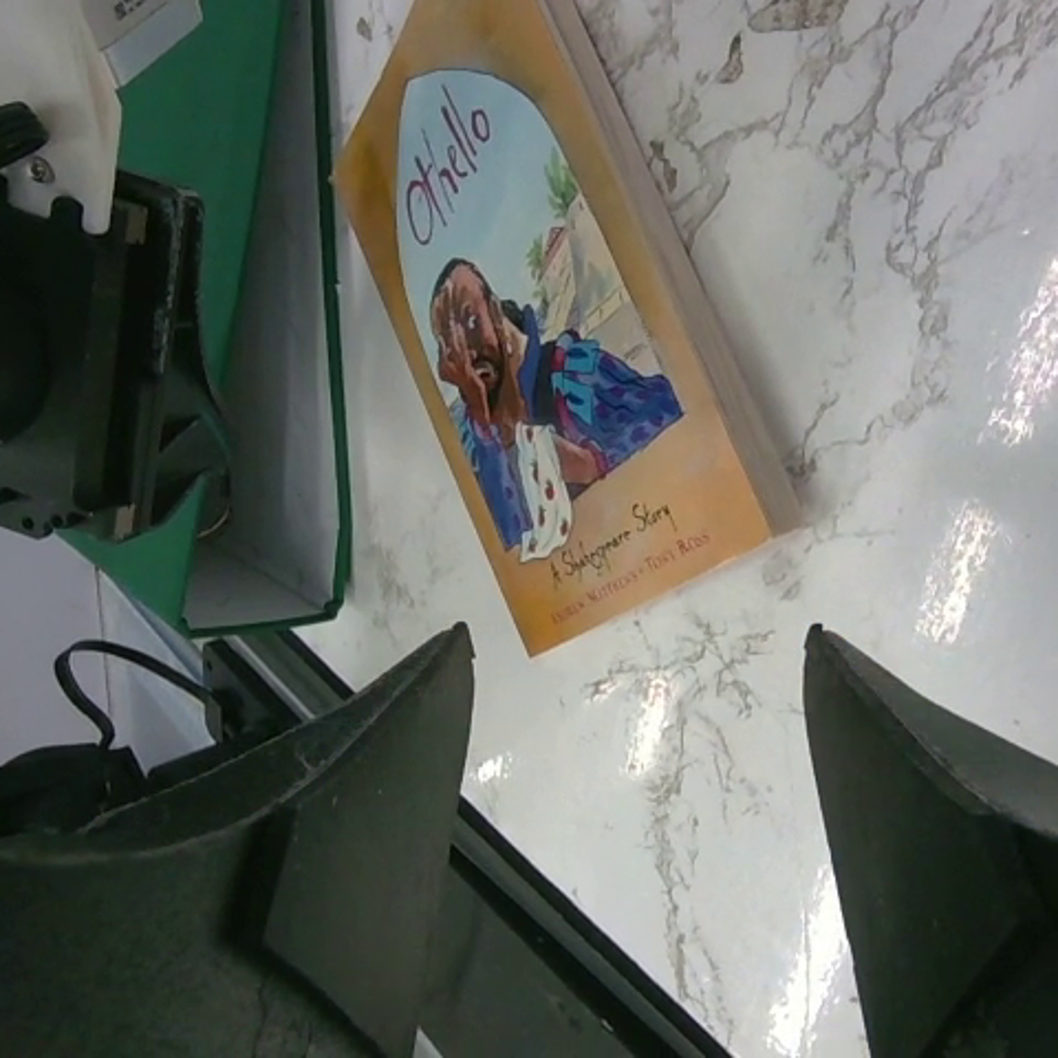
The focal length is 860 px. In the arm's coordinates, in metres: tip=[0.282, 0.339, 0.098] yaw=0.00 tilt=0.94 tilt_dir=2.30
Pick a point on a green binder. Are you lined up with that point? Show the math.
Green binder: pixel (223, 133)
Where the gripper would land if it went straight down: (871, 560)
Offset right in the picture ≈ -0.253 m
Offset up in the picture ≈ 0.130 m
Picture right, in the arm's axes = (cos(yaw), sin(yaw)) = (cos(0.00), sin(0.00)) = (1.000, 0.000)
Picture up, in the arm's axes = (-sin(yaw), cos(yaw)) = (0.000, 1.000)
Move = offset right × picture right + offset up × picture up = -0.253 × (1.000, 0.000) + 0.130 × (0.000, 1.000) = (-0.253, 0.130) m
New position = tip + move = (0.282, 0.339) + (-0.253, 0.130) = (0.029, 0.469) m
Length of the move = √((-0.253)² + 0.130²) = 0.284 m
Lined up (within 0.02 m)? 0.284 ≥ 0.02, so no
